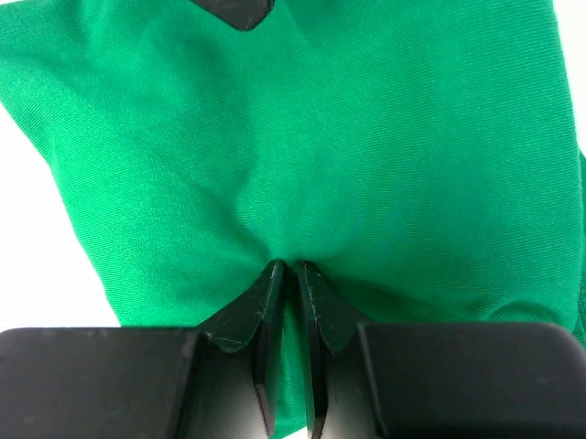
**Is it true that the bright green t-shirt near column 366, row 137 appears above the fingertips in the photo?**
yes

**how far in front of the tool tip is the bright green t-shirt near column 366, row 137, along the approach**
0.011 metres

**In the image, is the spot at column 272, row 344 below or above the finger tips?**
below

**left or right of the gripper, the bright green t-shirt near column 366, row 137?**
right

